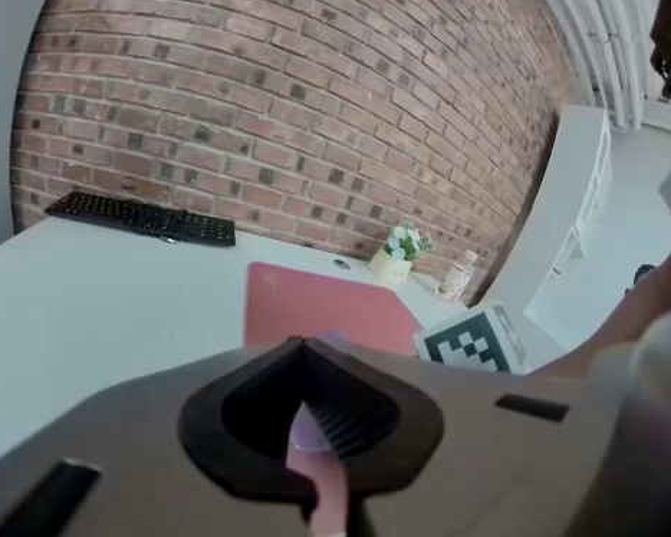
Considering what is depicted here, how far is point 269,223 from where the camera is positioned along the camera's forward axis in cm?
59.5

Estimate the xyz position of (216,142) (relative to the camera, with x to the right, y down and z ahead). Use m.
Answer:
(-0.290, -0.308, 0.426)

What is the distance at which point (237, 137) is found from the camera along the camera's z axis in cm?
44.0

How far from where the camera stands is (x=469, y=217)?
2.969 feet

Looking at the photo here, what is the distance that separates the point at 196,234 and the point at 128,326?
0.841 feet

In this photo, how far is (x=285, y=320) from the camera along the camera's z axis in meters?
0.346

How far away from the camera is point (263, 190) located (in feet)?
1.762

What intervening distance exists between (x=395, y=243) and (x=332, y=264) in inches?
7.41

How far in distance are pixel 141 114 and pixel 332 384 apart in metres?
0.656

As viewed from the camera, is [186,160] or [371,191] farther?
[371,191]

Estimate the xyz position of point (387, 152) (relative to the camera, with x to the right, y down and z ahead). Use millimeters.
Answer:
(168, -349, 608)

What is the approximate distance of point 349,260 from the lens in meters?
0.710

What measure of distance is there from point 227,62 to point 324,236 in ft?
1.828

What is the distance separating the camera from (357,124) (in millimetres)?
528

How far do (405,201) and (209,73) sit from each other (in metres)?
0.706

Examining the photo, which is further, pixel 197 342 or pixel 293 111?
pixel 293 111

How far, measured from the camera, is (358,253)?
2.532 ft

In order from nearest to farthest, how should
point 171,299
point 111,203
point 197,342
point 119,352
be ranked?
1. point 119,352
2. point 197,342
3. point 171,299
4. point 111,203

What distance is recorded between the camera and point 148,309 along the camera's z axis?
0.765ft

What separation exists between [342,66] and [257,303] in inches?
24.14

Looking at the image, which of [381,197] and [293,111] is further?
[381,197]

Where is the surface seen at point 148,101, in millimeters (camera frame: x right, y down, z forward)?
(-438, -390, 304)

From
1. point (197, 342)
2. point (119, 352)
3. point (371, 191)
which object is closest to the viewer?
point (119, 352)
